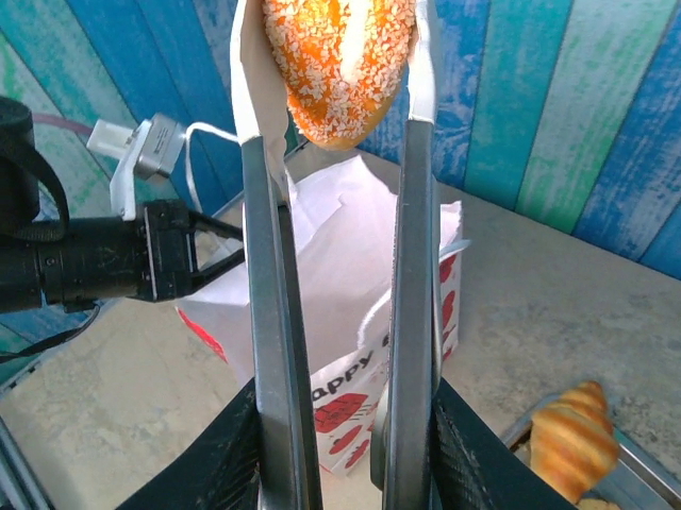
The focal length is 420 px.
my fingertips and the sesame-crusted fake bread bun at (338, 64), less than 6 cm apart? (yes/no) No.
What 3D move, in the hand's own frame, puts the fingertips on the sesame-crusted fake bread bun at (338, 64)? Left 0.3 cm, up 6.5 cm and forward 7.8 cm.
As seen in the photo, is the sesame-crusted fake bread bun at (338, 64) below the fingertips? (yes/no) No.
